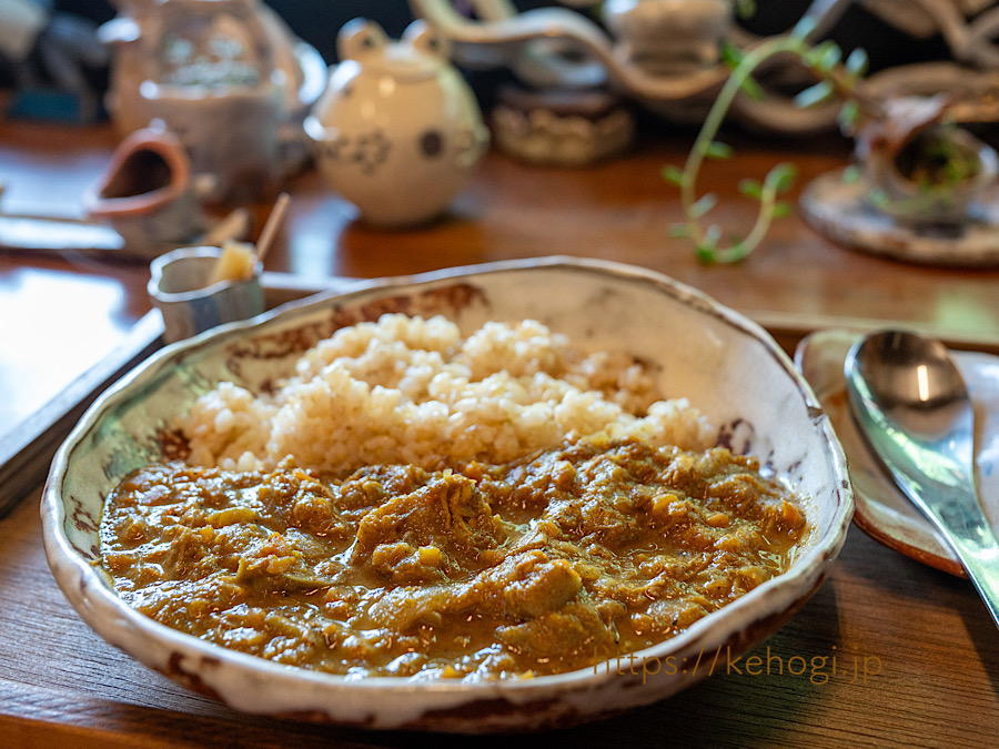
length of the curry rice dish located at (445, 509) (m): 0.194
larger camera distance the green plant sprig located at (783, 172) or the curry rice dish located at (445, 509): green plant sprig
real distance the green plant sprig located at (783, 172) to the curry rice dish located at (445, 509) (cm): 29.8
